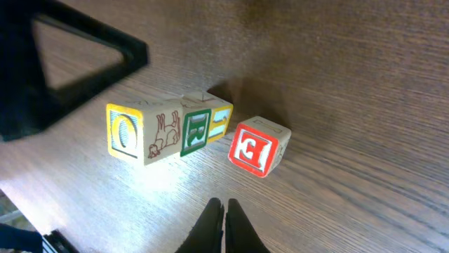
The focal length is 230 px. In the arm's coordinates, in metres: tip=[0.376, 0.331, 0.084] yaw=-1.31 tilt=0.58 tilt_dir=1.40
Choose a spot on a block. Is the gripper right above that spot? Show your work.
Block: at (262, 136)
Where the gripper would land: (270, 164)
Offset right in the picture ≈ -0.007 m
Offset up in the picture ≈ 0.018 m
Picture right, in the arm's axes = (cos(yaw), sin(yaw)) = (cos(-1.31), sin(-1.31)) = (0.258, -0.966)
Picture up, in the arm's axes = (-sin(yaw), cos(yaw)) = (0.966, 0.258)
Move = offset right × picture right + offset up × picture up = -0.007 × (0.258, -0.966) + 0.018 × (0.966, 0.258) = (0.016, 0.011) m
Target = tip + move = (0.376, 0.331) + (0.016, 0.011) = (0.392, 0.342) m
Distance to move = √(0.016² + 0.011²) = 0.019 m
Lined up (within 0.02 m)? 0.019 < 0.02, so yes
